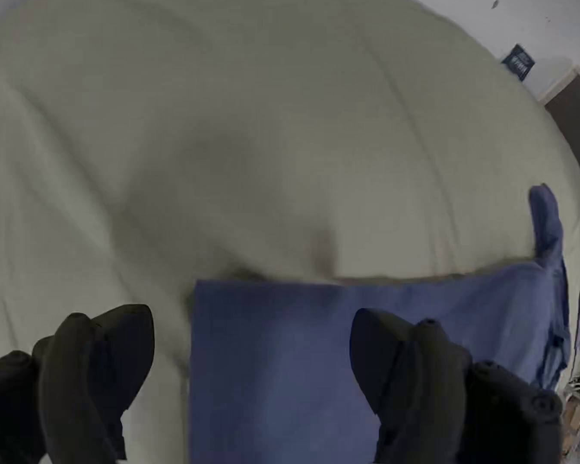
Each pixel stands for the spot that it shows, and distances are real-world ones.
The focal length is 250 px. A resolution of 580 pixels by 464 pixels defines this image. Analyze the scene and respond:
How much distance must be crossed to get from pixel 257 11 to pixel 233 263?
29.7 centimetres

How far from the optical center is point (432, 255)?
18.6 cm

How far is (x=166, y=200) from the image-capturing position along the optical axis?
14.0 centimetres

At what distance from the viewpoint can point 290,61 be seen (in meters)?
0.200

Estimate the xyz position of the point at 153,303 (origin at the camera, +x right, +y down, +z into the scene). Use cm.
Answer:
(-7.7, 4.4, 12.5)

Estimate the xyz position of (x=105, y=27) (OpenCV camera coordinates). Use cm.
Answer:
(-20.7, -23.5, 15.5)

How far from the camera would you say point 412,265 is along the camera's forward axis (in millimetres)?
178

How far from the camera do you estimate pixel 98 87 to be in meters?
0.140

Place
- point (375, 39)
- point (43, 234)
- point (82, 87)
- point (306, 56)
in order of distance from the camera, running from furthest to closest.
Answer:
1. point (375, 39)
2. point (306, 56)
3. point (82, 87)
4. point (43, 234)

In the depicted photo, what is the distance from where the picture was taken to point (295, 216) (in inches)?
6.32

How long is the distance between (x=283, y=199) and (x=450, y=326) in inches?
6.86

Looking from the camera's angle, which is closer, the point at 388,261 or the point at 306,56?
the point at 388,261

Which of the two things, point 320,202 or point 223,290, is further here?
point 320,202

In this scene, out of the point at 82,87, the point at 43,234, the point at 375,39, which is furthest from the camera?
the point at 375,39

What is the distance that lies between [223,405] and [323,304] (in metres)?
0.088

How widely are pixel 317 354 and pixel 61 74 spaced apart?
1.086ft

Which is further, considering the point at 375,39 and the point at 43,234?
the point at 375,39

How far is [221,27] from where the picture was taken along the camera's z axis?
0.192 metres

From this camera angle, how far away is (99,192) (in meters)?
0.127

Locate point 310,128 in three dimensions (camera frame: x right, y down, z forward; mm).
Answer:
(18, -81, 182)

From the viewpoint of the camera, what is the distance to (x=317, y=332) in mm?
145

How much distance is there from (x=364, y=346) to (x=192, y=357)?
9.4 cm

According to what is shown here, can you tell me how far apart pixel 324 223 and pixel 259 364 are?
0.099 metres
